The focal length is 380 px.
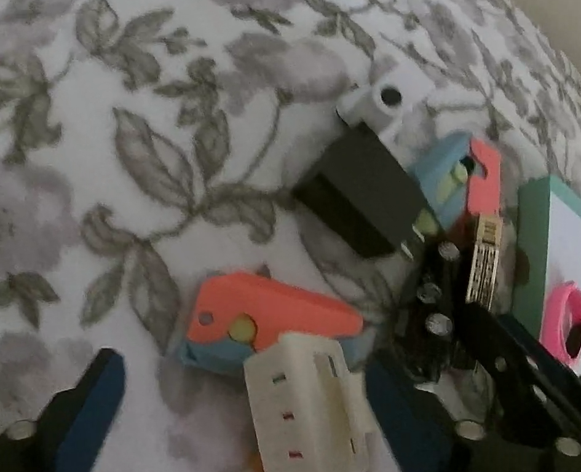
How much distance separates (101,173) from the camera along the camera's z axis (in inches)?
5.90

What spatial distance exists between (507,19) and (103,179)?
416 mm

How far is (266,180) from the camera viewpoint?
6.90 inches

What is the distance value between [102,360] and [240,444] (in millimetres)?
86

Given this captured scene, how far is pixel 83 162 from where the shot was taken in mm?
148

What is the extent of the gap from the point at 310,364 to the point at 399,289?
8.9cm

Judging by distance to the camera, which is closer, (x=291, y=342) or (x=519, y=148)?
(x=291, y=342)

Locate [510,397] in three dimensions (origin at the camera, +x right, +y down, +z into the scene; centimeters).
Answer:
(8.5, 5.8, 11.5)

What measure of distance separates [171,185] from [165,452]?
0.383 ft

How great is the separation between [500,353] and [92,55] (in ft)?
0.771

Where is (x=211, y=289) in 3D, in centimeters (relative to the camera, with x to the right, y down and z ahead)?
(-2.9, 2.0, 13.6)

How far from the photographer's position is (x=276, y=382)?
0.370ft

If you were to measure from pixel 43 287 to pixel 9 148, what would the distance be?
69 mm

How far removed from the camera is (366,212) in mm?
159

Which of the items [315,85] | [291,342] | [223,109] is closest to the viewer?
[291,342]

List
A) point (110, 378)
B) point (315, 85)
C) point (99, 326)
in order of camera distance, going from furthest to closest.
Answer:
point (315, 85), point (99, 326), point (110, 378)

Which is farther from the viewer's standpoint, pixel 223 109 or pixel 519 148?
pixel 519 148

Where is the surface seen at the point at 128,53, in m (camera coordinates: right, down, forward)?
(-0.080, -0.096, 0.165)

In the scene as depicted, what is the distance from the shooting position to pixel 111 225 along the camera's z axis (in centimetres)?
14.7

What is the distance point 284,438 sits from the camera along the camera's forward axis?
0.347 feet

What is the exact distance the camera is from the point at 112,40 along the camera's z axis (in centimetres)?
16.4

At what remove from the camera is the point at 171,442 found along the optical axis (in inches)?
5.37

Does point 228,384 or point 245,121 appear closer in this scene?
point 228,384
